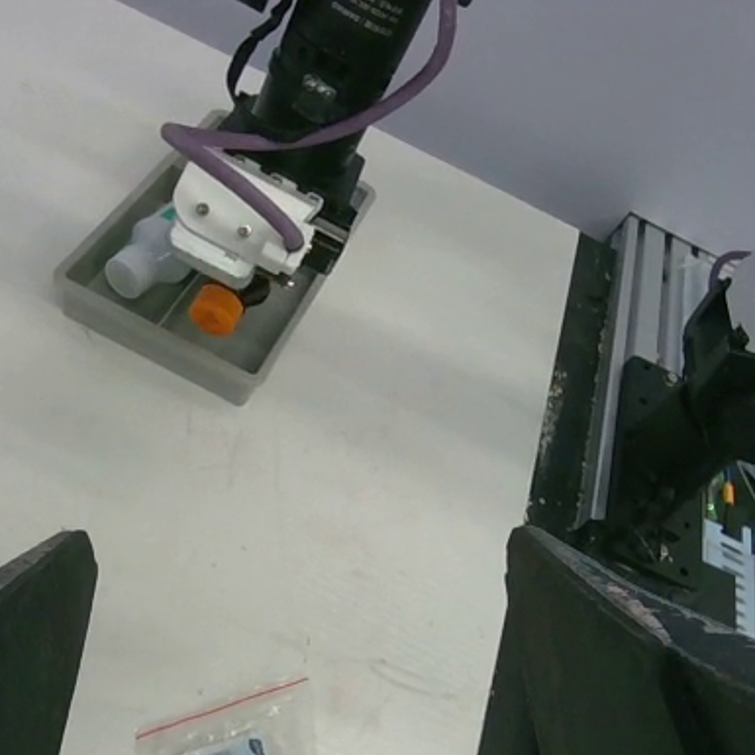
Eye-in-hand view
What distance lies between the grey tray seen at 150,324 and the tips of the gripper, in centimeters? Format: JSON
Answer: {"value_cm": 33.7}
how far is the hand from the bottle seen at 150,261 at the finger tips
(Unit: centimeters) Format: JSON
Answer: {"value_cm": 37.7}
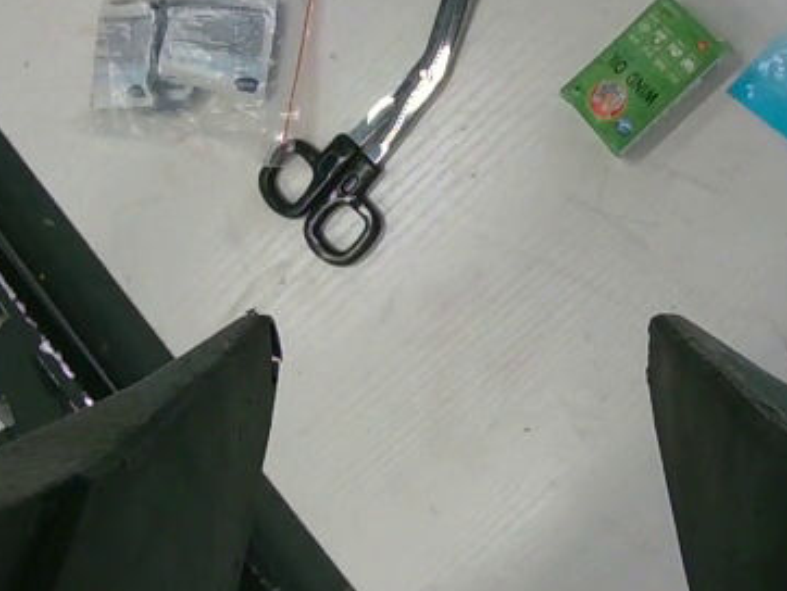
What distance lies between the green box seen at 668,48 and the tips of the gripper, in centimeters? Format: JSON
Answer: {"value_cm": 20.7}
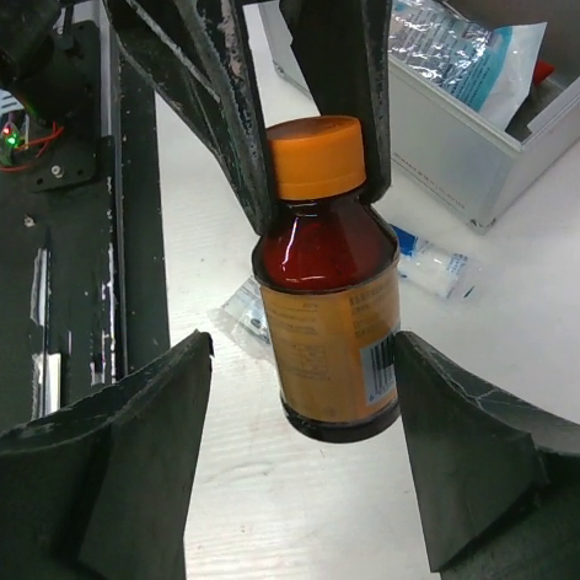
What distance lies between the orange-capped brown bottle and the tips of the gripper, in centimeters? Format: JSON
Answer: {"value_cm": 3.3}
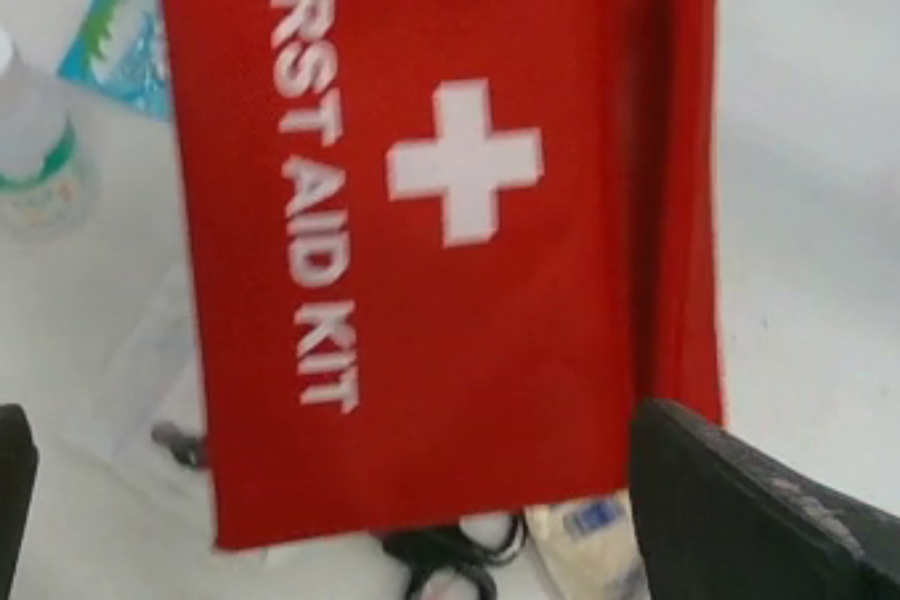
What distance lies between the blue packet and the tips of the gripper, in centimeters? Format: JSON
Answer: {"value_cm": 35.0}
